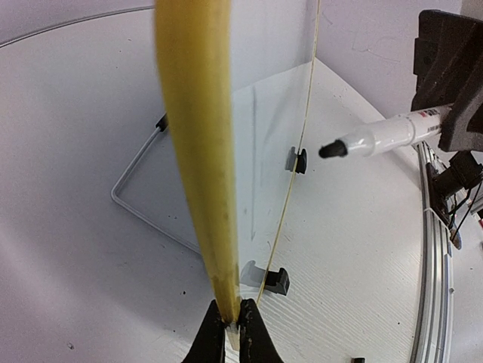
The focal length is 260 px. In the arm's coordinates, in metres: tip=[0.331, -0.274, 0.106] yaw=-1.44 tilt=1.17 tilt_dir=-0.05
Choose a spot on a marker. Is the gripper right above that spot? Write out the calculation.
Marker: at (403, 130)
Where the gripper would land: (181, 327)
Offset right in the image ≈ 0.019 m
Offset up in the image ≈ 0.031 m
Image right, in the arm's axes = (cos(yaw), sin(yaw)) = (cos(-1.44), sin(-1.44)) = (0.130, -0.991)
Image up, in the arm's axes = (-sin(yaw), cos(yaw)) = (0.991, 0.130)
Move = offset right × image right + offset up × image up = 0.019 × (0.130, -0.991) + 0.031 × (0.991, 0.130) = (0.033, -0.015) m
Target = tip + move = (0.331, -0.274) + (0.033, -0.015) = (0.364, -0.289) m
Length of the move = √(0.033² + (-0.015)²) = 0.036 m
Lined up (within 0.02 m)? 0.036 ≥ 0.02, so no
